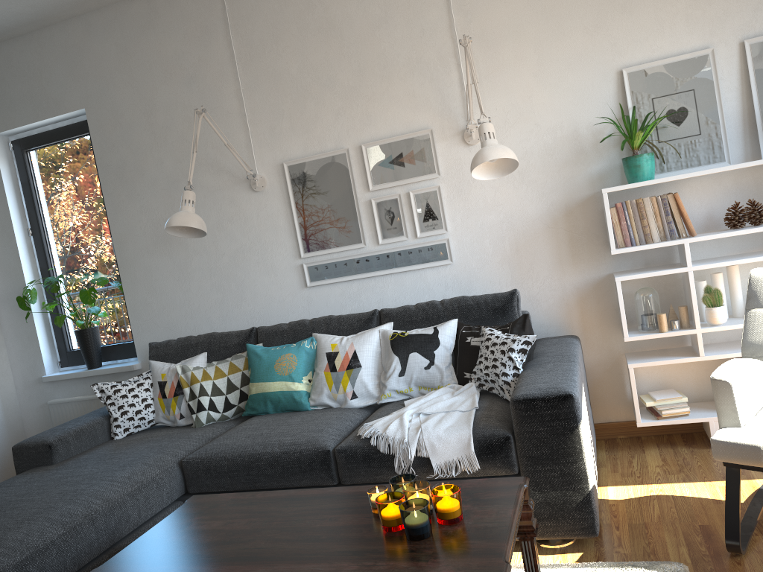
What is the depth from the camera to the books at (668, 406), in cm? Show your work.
Edges: (653, 408), (687, 403)
Real size across the line of sight ≈ 16.3 cm
Apparent size = √((687 − 653)² + (408 − 403)²) = 34 px
Focal length ≈ 660 px
Depth = focal length × real size / apparent size = 660 × 16.3 / 34 = 316.4 cm
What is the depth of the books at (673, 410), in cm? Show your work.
Edges: (658, 412), (690, 409)
Real size across the line of sight ≈ 15.0 cm
Apparent size = √((690 − 658)² + (412 − 409)²) = 32 px
Depth = focal length × real size / apparent size = 660 × 15.0 / 32 = 309.4 cm
